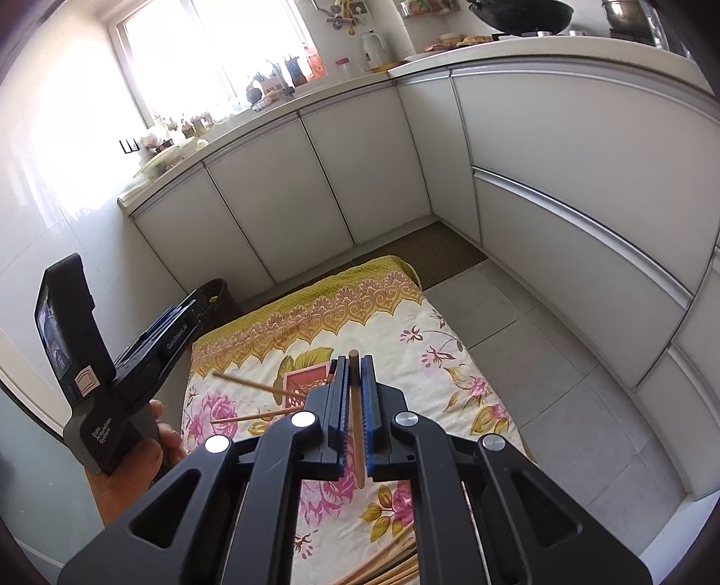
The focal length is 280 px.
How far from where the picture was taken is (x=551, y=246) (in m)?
0.576

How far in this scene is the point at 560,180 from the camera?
44.2 centimetres

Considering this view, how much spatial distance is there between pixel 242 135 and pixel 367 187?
0.556 meters

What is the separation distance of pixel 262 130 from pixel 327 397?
1.054m

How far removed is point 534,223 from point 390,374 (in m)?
0.549

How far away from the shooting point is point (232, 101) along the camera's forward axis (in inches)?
46.52

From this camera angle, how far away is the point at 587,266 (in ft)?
1.538

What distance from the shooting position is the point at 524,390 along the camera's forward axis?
2.035 feet

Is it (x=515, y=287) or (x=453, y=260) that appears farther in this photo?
(x=453, y=260)

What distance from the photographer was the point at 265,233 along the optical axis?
1.093m

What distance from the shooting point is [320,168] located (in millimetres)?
1002

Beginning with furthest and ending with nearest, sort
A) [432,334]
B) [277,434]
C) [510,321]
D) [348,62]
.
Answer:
[348,62], [510,321], [432,334], [277,434]

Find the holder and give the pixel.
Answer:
(306, 383)

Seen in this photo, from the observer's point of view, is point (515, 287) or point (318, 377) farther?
point (515, 287)

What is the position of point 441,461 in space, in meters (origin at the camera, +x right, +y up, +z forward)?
(0.022, -0.041, 0.058)

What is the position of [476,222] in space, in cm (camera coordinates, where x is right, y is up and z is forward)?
(44.2, 27.3, 92.1)

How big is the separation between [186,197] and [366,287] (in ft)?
2.719

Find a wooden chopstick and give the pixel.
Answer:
(358, 432)

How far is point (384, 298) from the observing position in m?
0.597
